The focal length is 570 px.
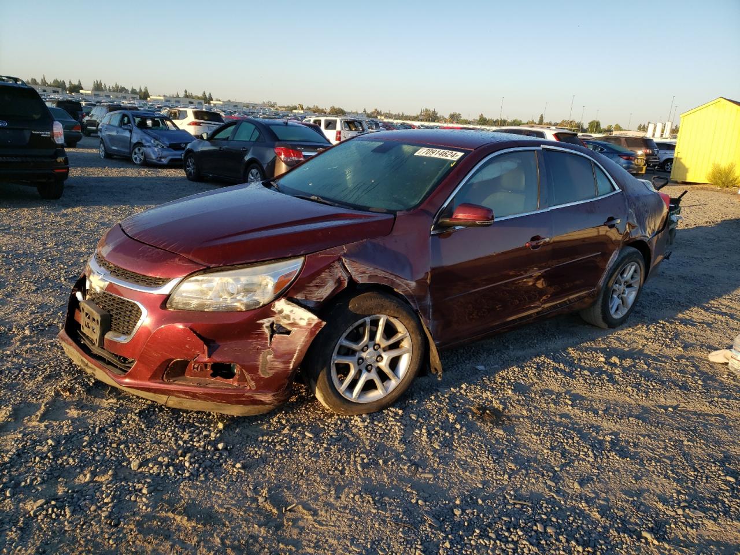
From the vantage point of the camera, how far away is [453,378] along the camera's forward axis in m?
4.04

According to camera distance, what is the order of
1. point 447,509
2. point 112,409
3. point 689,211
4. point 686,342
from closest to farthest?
point 447,509 → point 112,409 → point 686,342 → point 689,211

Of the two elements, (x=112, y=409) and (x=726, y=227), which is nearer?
(x=112, y=409)

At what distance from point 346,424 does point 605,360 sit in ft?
7.78

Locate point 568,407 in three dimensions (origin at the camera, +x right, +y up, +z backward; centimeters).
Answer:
(132, -87, -377)

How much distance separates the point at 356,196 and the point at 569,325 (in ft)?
8.63

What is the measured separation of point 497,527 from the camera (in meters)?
2.59

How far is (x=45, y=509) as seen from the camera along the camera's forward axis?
8.13 feet

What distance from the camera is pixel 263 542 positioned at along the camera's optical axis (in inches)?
94.7

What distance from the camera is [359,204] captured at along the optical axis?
3.79 metres

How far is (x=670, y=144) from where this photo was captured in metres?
28.6

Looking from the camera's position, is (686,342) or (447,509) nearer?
(447,509)

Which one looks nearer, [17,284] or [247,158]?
[17,284]

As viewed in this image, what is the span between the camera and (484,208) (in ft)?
11.8

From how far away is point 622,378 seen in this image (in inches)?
167

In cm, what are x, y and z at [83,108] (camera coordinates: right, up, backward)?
(-1875, 1107, -3706)

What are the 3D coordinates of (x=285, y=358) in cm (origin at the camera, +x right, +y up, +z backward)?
(-45, -43, -304)

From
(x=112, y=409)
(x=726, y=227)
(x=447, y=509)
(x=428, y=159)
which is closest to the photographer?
(x=447, y=509)

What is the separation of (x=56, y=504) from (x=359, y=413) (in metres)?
1.60

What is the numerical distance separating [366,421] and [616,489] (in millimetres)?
1397

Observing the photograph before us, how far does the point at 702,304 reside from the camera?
622 centimetres

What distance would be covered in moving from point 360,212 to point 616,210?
8.42ft

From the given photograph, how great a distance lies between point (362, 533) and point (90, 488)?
1279mm
